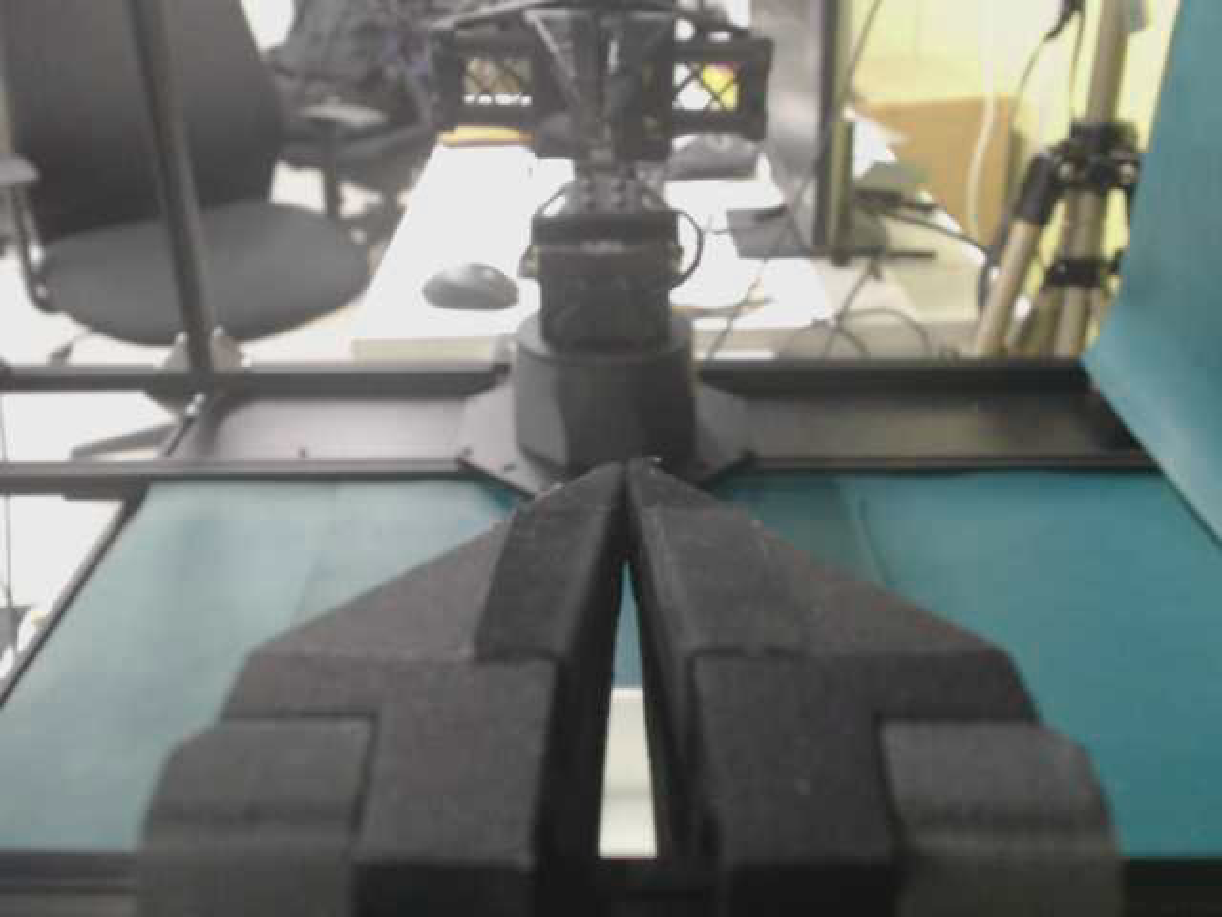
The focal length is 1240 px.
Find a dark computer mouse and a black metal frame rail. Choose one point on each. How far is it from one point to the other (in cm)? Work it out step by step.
Dark computer mouse: pixel (468, 289), depth ≈ 130.0 cm
Black metal frame rail: pixel (917, 432), depth ≈ 88.7 cm
Difference across the image ≈ 40.1 cm
Depth difference = 130.0 − 88.7 = 41.3 cm
Distance = √(difference across the image² + depth difference²) = √(40.1² + 41.3²) = 57.6 cm
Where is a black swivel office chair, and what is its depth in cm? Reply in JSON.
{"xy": [252, 264], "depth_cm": 214.9}
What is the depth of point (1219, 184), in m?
0.726
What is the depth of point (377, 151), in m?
3.249
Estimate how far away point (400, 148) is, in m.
3.327
